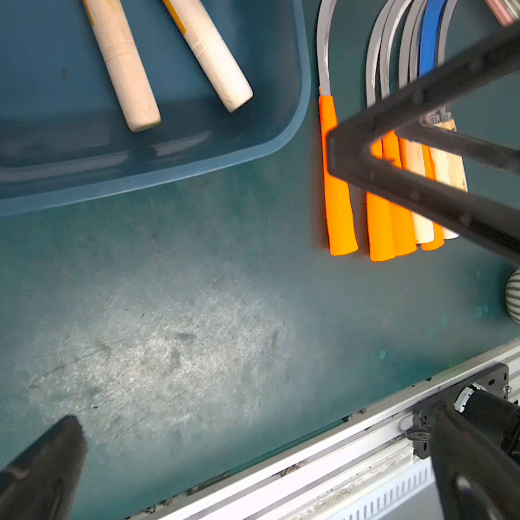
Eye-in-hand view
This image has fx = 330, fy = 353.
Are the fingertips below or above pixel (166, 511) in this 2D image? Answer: Above
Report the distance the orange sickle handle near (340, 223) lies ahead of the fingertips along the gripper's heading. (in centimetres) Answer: Approximately 24.1 centimetres
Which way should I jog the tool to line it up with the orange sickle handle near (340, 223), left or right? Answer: Right
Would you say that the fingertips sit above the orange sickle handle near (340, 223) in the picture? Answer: No
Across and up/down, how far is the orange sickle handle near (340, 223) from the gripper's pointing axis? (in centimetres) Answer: Right 9.2 centimetres and down 3.3 centimetres
